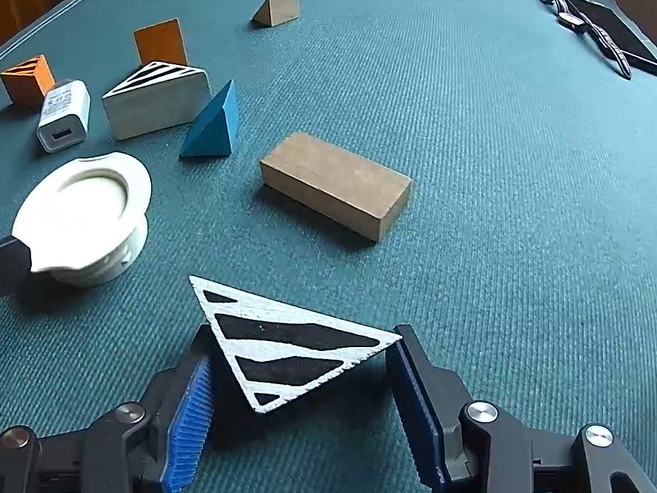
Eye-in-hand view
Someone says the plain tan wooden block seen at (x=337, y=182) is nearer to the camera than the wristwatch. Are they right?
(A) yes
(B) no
(A) yes

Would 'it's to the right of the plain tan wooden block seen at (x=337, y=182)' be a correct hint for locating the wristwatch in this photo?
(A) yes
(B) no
(A) yes

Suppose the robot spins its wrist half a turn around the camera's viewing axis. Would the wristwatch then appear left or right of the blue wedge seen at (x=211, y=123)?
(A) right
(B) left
(B) left

